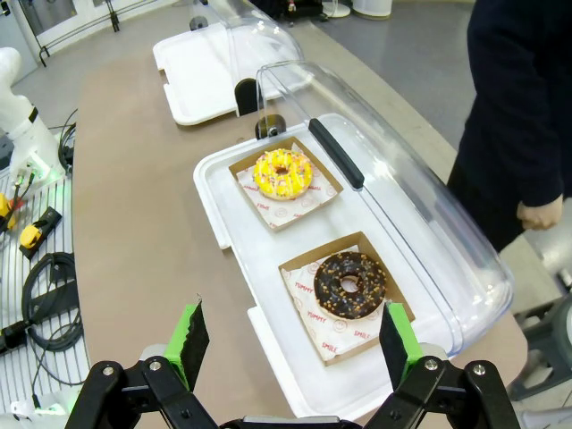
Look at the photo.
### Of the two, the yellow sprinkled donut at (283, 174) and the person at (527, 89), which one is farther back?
the yellow sprinkled donut

